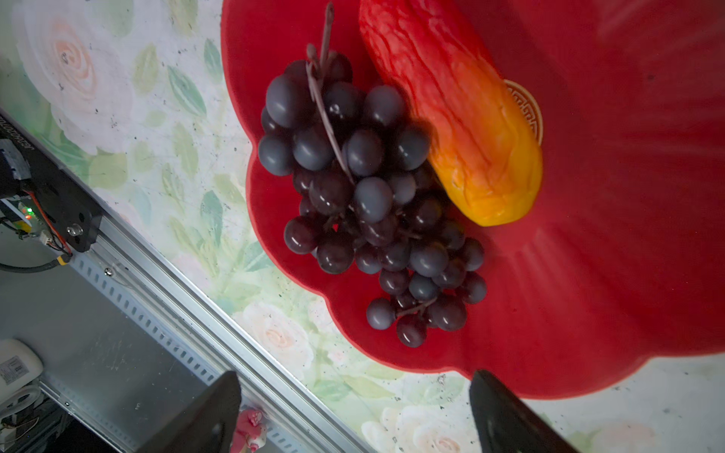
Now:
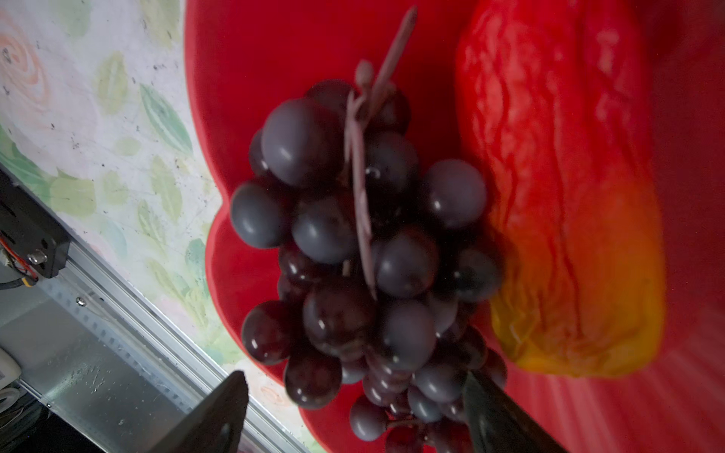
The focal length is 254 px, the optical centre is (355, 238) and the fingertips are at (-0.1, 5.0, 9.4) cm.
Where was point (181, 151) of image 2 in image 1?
[198, 115]
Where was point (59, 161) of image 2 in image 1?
[99, 140]
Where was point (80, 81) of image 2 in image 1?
[121, 70]
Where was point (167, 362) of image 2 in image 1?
[183, 323]
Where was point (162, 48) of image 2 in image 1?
[184, 36]
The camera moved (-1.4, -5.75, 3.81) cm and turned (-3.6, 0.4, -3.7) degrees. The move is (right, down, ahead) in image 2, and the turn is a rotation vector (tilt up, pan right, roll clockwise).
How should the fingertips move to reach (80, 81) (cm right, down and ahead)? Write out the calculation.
Match in image 1: (121, 70)
Lens distortion: small, but non-square pixels can throw off triangulation
Estimated depth: about 14.0 cm
Right of the camera: about -15.2 cm
Down from the camera: about -8.2 cm
From the fingertips = (right, down, depth) - fingertips = (-15.2, -8.2, 14.0) - (-0.1, 5.0, 9.4) = (-15.1, -13.2, 4.6) cm
Would the fingertips close on that exact spot? no
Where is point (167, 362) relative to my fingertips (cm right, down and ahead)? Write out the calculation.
Match in image 1: (183, 323)
Lens distortion: small
Corrected for the turn = (183, 323) rotated by (3.6, -0.4, 3.7) degrees = (179, 295)
Disparity in y = 295 - 362 = -67 px
Pixels from centre = 295 - 238 = 57 px
Depth = (focal length * move down - pixels from centre * move ahead) / disparity = (254 * (-5.75) - 57 * 3.81) / (-67) = (-1460.5 - 217.17) / (-67) = -1677.67 / (-67) = 25.0 cm
Right of the camera: about -18.6 cm
Down from the camera: about 11.4 cm
From the fingertips = (right, down, depth) - fingertips = (-18.6, 11.4, 25.0) - (-0.1, 5.0, 9.4) = (-18.5, 6.4, 15.6) cm
Would the fingertips close on that exact spot? no
